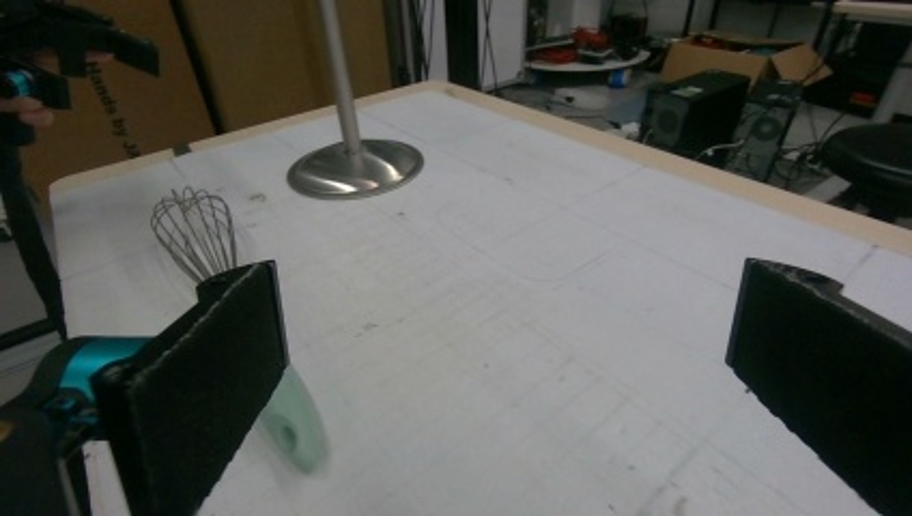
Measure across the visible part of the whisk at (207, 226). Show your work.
Physical span ≈ 6.1 cm
Endpoints: (166, 247), (230, 215)
Span in pixels = √((230 - 166)² + (247 - 215)²) = 72 px
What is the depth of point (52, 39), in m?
0.36
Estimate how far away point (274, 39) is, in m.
1.48
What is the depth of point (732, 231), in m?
0.38
